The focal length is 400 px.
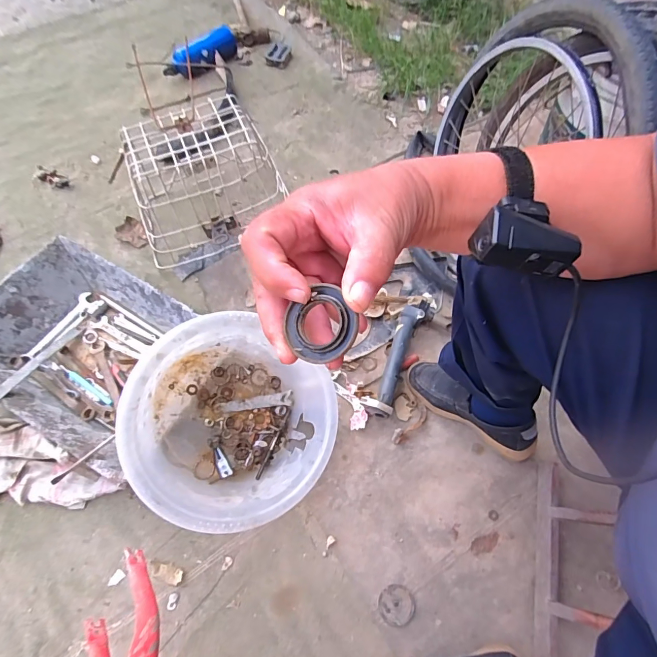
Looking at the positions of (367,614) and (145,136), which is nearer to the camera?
(367,614)

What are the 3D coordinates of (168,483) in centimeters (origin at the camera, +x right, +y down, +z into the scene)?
(-24.3, 23.9, 60.9)

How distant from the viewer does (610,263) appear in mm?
300

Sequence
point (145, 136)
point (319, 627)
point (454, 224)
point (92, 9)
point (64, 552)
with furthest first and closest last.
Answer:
1. point (92, 9)
2. point (145, 136)
3. point (64, 552)
4. point (319, 627)
5. point (454, 224)

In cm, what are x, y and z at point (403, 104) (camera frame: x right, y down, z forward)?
(22.6, -65.5, 121.7)

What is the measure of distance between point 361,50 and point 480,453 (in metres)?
1.25

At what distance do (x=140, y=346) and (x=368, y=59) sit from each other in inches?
43.38

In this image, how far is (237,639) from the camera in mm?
607

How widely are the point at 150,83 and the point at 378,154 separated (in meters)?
0.73

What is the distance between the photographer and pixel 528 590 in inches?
24.46

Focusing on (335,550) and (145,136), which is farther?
(145,136)

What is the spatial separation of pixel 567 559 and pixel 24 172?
1488mm

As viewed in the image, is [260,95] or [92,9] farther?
[92,9]

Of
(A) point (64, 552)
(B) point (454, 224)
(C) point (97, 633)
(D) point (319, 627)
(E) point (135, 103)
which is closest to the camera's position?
(B) point (454, 224)

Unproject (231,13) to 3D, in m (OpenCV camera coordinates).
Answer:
(-0.318, -1.048, 1.442)

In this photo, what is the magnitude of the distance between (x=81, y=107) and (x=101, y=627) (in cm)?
129.4

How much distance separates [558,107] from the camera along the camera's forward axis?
77.5cm

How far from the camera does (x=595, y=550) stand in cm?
64.3

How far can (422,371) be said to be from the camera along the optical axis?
785 mm

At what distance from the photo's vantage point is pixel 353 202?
0.788 feet

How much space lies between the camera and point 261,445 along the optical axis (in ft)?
2.40

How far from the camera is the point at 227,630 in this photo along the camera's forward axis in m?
0.61

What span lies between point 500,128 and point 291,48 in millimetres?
962
